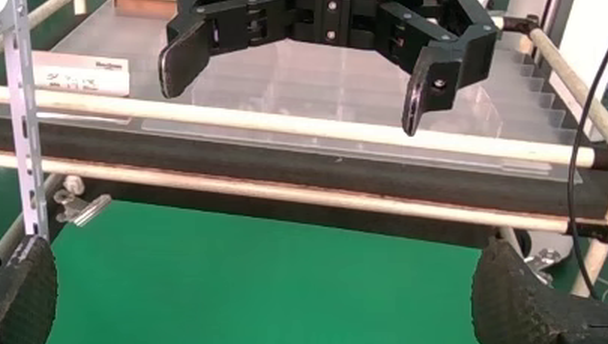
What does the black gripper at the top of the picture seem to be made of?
Black plastic or metal

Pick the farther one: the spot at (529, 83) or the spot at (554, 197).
spot at (529, 83)

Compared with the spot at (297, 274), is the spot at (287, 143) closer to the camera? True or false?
False

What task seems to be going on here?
Unclear; no object is being held

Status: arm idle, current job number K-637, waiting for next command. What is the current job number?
K-637

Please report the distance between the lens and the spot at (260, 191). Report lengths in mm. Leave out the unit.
1011

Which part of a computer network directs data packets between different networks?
A router

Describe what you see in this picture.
A black two-fingered gripper hangs over a rack with pale rails and a clear divided tray, with a plain green surface below and dark fingertips at the lower corners.

